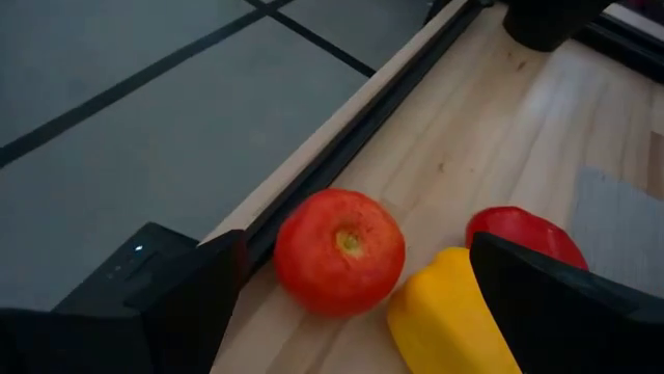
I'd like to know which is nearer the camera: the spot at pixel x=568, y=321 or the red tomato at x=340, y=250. The spot at pixel x=568, y=321.
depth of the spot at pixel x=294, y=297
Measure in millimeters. 171 mm.
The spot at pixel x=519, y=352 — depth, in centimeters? 8.6 cm.
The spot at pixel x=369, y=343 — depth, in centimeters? 20.5 cm.
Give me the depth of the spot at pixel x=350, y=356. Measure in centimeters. 19.9 cm.
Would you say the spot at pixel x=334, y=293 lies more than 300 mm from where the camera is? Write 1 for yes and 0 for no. 0
